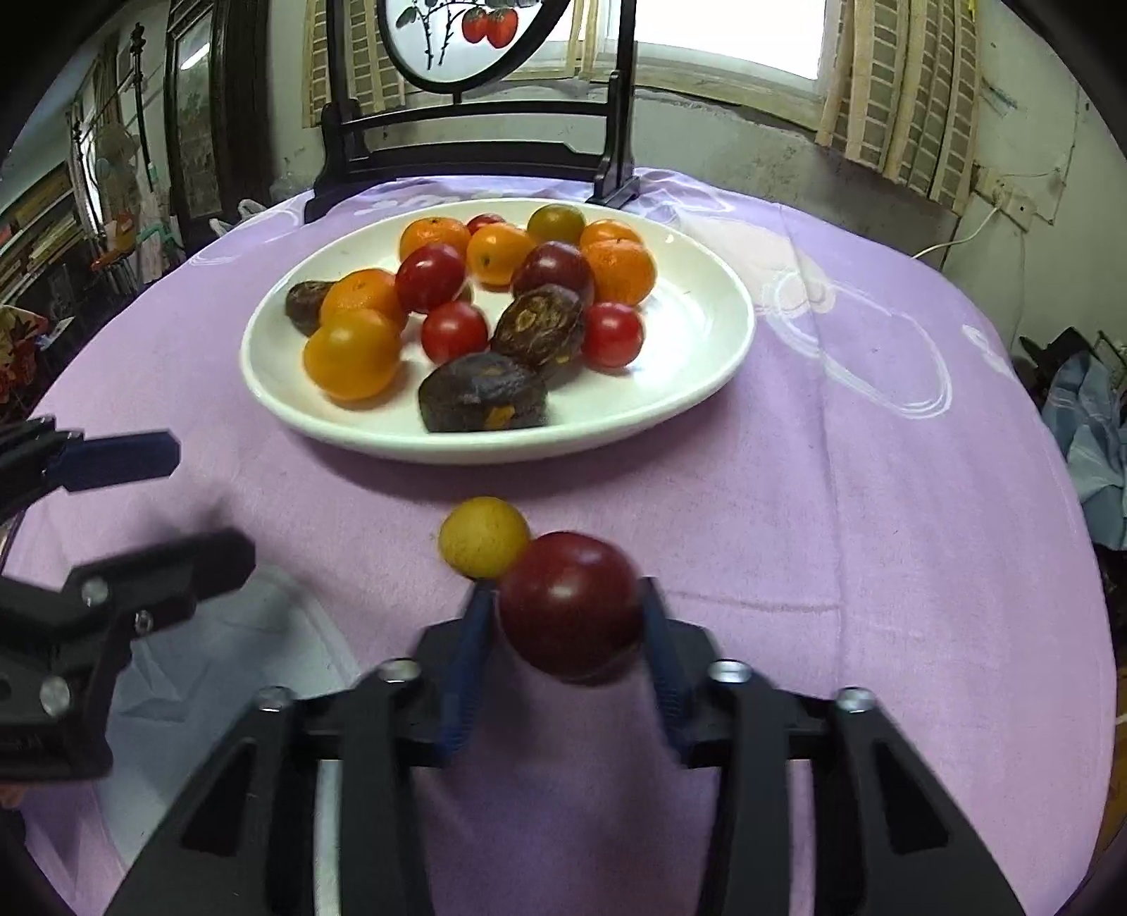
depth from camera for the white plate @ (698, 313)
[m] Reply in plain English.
The white plate @ (698, 313) sits 0.209 meters from the camera.

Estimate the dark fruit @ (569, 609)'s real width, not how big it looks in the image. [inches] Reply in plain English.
The true width of the dark fruit @ (569, 609) is 1.4 inches.

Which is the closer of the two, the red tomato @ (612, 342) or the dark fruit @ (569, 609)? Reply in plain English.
Of the two, the red tomato @ (612, 342) and the dark fruit @ (569, 609), the one nearest the camera is the dark fruit.

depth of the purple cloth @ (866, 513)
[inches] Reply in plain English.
The distance from the camera to the purple cloth @ (866, 513) is 5.7 inches.

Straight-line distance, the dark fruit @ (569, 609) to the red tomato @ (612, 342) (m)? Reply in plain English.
A straight line from the dark fruit @ (569, 609) to the red tomato @ (612, 342) would be 0.113 meters long.

